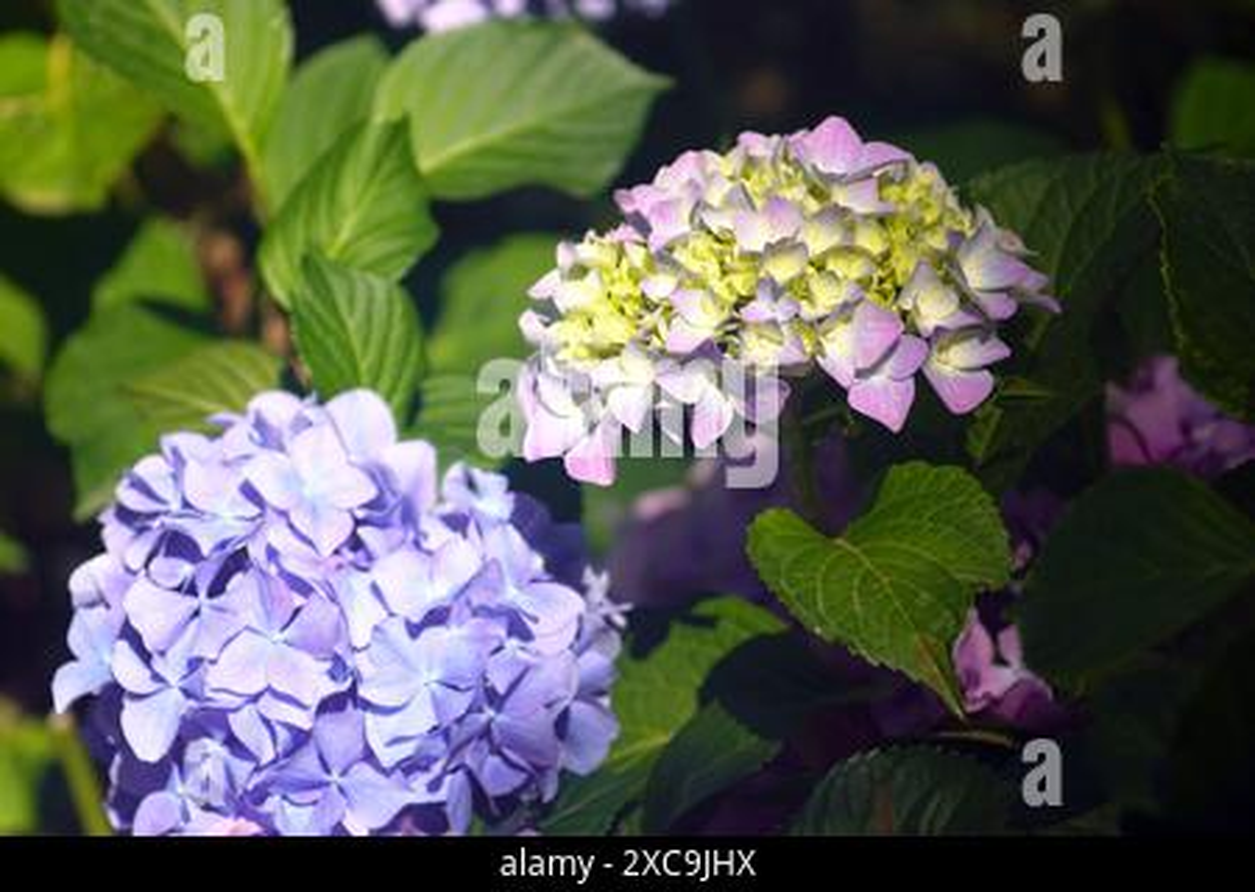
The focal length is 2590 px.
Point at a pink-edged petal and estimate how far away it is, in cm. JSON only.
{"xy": [957, 386], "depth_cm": 68.8}
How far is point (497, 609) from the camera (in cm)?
71.1
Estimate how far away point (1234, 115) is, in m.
0.927
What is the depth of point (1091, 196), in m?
0.740
